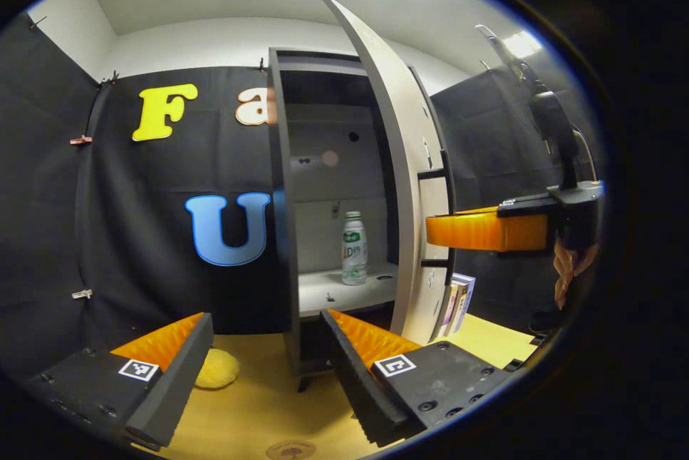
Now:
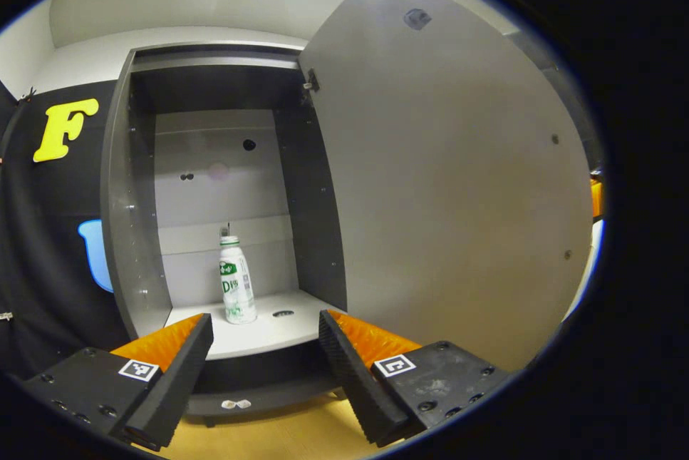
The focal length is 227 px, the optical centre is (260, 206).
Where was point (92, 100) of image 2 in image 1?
[189, 85]
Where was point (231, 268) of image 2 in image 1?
[356, 236]
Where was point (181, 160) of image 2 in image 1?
[299, 145]
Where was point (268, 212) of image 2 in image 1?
[370, 194]
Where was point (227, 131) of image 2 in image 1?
[334, 123]
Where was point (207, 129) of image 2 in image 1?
[318, 121]
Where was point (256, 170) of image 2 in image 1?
[359, 159]
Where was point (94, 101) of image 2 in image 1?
[192, 86]
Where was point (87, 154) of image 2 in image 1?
[190, 136]
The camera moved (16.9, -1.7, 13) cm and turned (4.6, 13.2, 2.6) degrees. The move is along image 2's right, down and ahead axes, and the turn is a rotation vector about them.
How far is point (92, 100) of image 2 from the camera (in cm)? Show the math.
Same point in image 1: (189, 85)
Lens distortion: too large to triangulate
Depth by eye ≈ 69.3 cm
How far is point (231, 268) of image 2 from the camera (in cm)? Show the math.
Same point in image 1: (356, 236)
Lens distortion: too large to triangulate
Depth by eye ≈ 42.1 cm
